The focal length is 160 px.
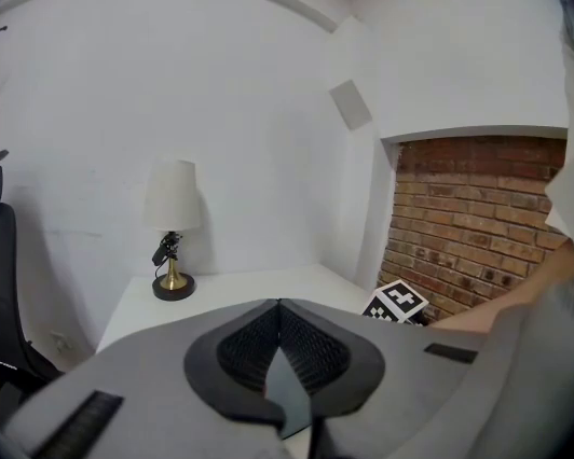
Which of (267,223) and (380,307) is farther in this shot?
(267,223)

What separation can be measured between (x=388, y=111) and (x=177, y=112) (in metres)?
0.933

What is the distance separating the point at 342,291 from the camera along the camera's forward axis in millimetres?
593

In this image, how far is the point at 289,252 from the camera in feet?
2.425

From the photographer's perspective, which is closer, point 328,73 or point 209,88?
point 209,88

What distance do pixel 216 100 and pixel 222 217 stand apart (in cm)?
43.1

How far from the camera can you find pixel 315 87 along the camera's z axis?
0.624 metres

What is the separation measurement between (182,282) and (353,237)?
0.761m

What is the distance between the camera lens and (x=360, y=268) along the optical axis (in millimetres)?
807

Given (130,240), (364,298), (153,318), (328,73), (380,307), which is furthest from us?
(328,73)

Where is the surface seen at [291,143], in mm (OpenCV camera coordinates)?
(23, -362, 631)

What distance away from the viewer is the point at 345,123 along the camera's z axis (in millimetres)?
761

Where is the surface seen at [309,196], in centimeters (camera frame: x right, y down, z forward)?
(10.2, -15.0, 72.9)

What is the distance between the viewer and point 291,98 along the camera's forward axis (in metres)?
0.582

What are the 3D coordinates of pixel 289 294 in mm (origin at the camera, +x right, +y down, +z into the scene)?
(10, 223, 540)

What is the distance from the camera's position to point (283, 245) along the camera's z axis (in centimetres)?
71.3

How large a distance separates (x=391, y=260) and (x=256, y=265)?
2.354 ft

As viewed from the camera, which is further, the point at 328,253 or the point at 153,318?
the point at 328,253

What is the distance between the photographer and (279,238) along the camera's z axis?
69.9 cm

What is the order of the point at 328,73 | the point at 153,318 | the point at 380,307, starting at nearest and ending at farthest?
the point at 380,307 < the point at 153,318 < the point at 328,73

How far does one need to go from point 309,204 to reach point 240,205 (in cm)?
31.8

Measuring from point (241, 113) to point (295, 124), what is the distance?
23.8 centimetres

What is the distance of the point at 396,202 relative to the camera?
795 mm
